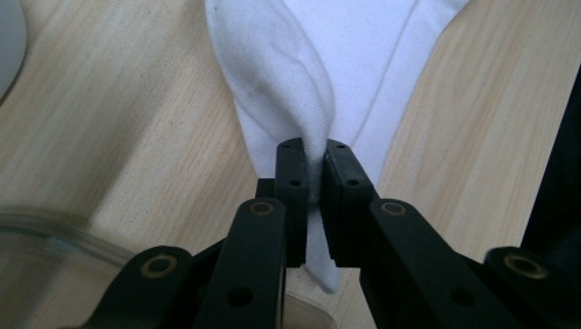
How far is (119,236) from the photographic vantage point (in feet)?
0.34

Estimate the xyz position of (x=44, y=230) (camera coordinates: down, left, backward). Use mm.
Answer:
(22, 83, -99)

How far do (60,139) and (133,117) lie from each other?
0.02m

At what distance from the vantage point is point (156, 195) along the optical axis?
108 mm

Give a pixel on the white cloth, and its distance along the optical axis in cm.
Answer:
(302, 82), 9.0 cm

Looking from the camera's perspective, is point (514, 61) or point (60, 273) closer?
point (60, 273)

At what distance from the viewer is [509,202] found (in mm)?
147

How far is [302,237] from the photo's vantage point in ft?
0.25

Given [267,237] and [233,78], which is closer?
[267,237]

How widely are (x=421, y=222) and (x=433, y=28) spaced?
11.5cm

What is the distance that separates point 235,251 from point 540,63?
0.19 meters

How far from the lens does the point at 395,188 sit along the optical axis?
132 mm

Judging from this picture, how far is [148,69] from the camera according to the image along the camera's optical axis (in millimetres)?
110

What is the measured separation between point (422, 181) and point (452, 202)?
0.02 meters

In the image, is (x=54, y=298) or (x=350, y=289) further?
(x=350, y=289)

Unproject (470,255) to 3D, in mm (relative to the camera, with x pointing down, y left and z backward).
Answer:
(43, -85, -139)

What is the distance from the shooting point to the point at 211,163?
114mm

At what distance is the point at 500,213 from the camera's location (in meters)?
0.14
